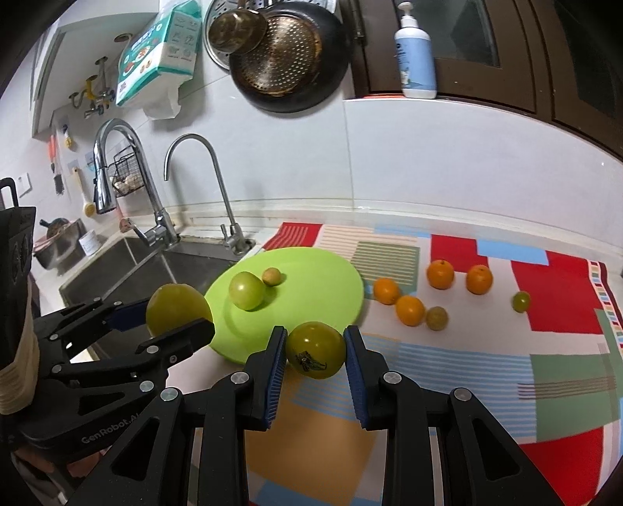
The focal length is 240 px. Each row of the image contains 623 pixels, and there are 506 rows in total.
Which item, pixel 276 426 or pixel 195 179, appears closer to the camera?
pixel 276 426

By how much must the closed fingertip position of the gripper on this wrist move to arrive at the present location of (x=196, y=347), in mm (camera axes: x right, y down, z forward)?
(-76, 14, 4)

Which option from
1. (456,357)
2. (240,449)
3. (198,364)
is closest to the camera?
(240,449)

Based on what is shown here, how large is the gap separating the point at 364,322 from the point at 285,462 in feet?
0.585

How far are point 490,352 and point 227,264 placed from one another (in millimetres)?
468

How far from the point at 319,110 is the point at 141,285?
0.533 meters

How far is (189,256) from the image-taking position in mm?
524

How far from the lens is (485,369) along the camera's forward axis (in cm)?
19.0

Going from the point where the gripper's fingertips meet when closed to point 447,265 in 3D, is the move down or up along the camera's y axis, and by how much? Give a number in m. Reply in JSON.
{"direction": "up", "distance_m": 0.040}

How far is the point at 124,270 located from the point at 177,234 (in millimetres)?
200

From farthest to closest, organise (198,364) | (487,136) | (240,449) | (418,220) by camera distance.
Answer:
(418,220) > (487,136) > (198,364) > (240,449)

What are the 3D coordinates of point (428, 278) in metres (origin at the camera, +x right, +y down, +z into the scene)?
(0.155, 0.015, 0.302)

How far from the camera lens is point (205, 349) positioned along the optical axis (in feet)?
0.857

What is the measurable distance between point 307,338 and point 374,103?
0.375 m

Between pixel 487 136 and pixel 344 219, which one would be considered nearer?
pixel 487 136

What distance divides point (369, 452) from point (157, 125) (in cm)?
80.5

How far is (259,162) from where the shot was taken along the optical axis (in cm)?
45.8

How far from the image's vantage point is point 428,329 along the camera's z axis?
0.250 m

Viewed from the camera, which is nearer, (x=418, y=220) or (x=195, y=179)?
(x=418, y=220)

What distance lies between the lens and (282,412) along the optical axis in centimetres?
19.6

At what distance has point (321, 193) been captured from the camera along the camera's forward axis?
45.3 cm

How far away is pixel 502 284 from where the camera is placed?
281 mm

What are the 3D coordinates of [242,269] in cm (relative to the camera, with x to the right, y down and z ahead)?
(-11.6, 0.3, 37.3)

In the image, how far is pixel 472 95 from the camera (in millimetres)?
276

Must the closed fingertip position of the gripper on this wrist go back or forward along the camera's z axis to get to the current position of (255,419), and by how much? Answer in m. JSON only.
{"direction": "back", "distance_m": 0.069}

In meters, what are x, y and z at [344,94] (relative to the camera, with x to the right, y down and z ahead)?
(0.050, -0.292, 0.325)

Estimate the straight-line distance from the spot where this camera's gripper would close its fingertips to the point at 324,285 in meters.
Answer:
0.202
